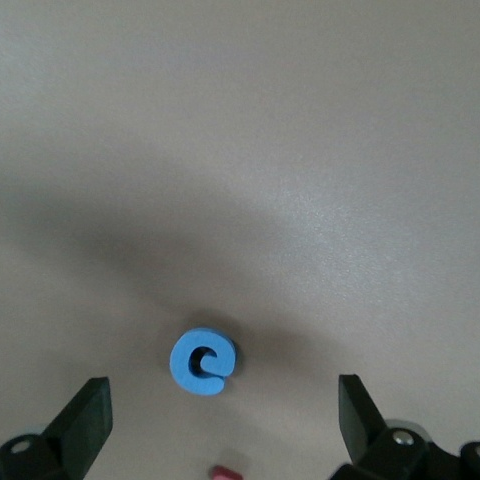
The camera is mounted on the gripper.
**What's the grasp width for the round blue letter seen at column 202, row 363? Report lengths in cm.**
~3.2 cm

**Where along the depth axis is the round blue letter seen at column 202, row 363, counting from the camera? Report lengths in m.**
~0.190 m

